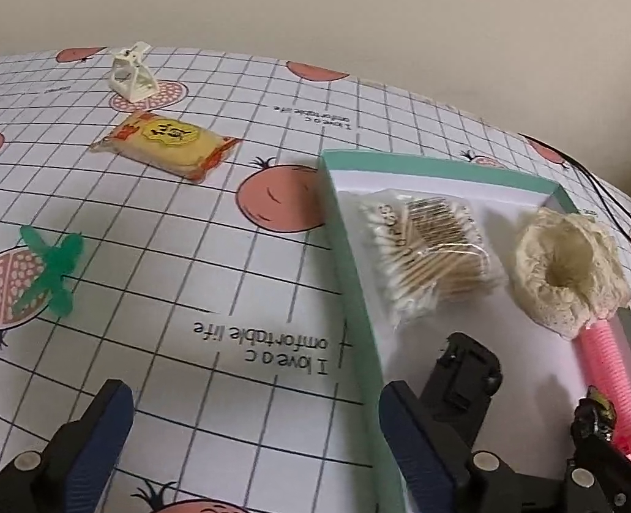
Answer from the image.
<question>Depth ordering question: the green clip at <51, 273> in front of the yellow snack packet at <167, 147> relative to the camera?</question>
<answer>yep</answer>
<question>Depth ordering question: pixel <486, 11> in front of the white clip at <131, 74> relative to the camera?</question>
<answer>nope</answer>
<question>Depth ordering question: pixel <224, 37> in front of pixel <438, 395> relative to the camera?</question>
<answer>nope</answer>
<question>Depth ordering question: pixel <462, 406> in front of pixel <552, 108> relative to the camera?</question>
<answer>yep</answer>
<question>Depth ordering question: pixel <316, 248> in front of pixel <155, 382> relative to the camera?</question>
<answer>nope</answer>
